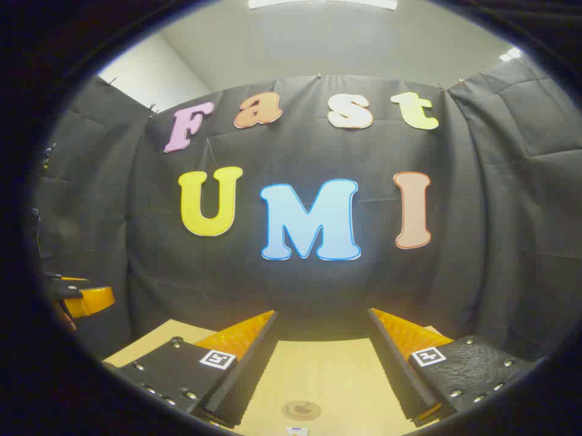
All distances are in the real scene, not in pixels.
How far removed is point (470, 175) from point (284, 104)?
837 mm

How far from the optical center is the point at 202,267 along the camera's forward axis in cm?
66.6

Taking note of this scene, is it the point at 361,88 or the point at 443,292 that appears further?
the point at 361,88

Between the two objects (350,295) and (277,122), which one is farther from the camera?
(277,122)

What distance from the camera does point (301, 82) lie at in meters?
0.654

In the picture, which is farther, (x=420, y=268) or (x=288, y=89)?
(x=288, y=89)

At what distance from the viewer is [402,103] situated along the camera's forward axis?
0.588 m

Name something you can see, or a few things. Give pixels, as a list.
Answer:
- coaster (301, 410)

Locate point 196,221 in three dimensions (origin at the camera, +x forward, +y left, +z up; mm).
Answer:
(682, 363, -15)

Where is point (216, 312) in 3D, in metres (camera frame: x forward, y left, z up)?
(0.653, 0.314, -0.416)

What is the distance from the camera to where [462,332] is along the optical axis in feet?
1.470

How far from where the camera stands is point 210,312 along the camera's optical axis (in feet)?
2.156

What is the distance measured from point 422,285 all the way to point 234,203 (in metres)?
0.773

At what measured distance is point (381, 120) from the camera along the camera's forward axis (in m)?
0.604

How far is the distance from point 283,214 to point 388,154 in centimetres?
44.1

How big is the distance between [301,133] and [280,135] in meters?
0.076

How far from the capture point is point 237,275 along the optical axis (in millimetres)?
644

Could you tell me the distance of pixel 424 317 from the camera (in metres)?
0.558
